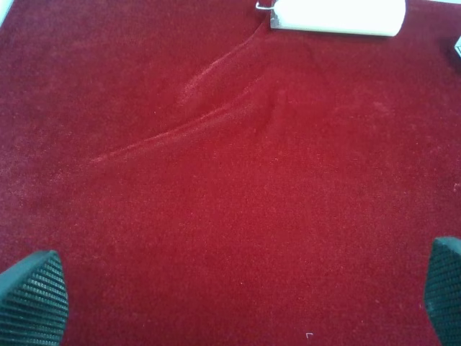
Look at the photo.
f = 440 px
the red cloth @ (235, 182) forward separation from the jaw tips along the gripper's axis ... 28.3 centimeters
